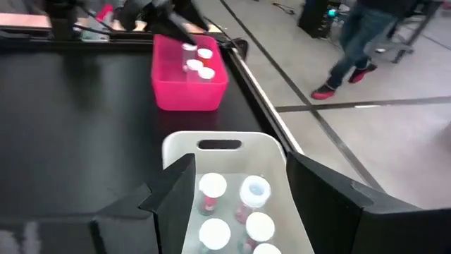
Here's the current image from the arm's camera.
the white bin at (176, 144) left/right of gripper ... Left.
the pink bin at (187, 95) left or right of hand ... Left.
the pink bin at (187, 95) distance from viewpoint ... 388 mm.
